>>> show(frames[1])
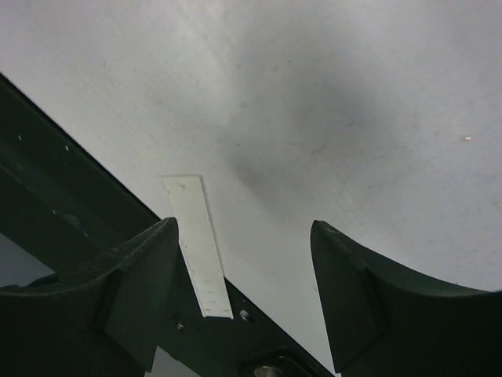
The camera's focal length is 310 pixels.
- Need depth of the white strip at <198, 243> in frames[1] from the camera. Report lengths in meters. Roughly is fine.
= 0.24
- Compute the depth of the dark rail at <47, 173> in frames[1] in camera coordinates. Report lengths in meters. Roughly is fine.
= 0.22
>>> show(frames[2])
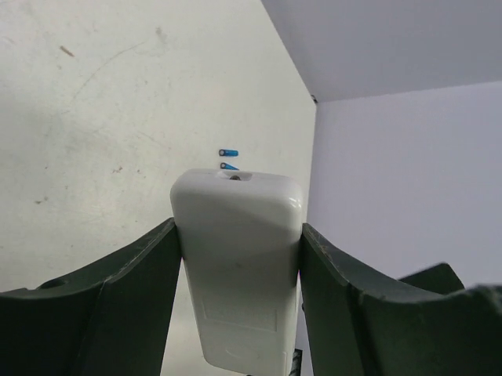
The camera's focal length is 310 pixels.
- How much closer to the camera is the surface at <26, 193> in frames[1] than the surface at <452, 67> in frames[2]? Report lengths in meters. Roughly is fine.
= 0.50
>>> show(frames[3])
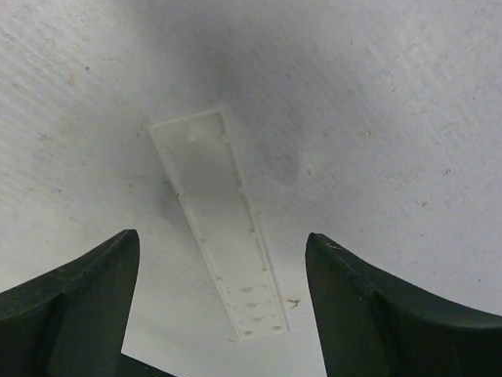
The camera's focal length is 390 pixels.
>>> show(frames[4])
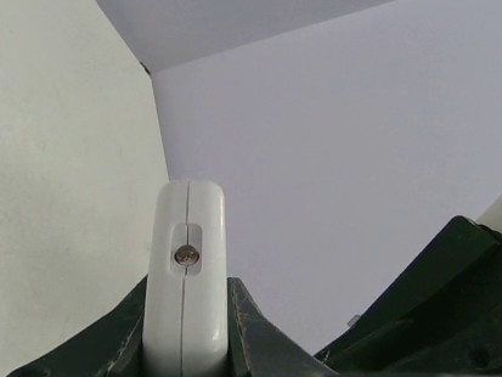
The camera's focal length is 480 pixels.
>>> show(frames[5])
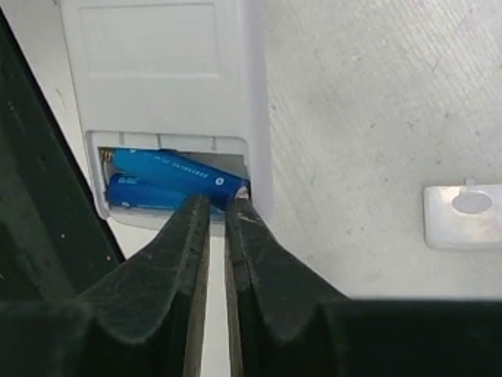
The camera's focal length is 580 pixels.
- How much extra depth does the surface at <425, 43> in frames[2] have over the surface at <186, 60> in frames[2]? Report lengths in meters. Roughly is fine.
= 0.28
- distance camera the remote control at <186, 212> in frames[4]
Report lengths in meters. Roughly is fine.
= 0.11
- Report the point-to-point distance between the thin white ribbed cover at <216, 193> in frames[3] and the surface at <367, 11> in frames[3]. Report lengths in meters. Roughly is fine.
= 0.09
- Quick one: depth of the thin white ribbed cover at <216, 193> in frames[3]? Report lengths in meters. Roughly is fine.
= 0.16
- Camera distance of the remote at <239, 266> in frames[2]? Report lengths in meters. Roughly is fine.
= 0.14
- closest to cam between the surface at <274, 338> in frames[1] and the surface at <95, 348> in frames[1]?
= surface at <95, 348> in frames[1]
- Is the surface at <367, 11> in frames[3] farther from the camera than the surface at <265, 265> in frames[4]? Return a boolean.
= False
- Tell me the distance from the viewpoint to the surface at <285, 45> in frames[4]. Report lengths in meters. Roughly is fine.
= 0.99
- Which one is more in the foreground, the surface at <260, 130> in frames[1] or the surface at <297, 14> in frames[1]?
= surface at <297, 14> in frames[1]
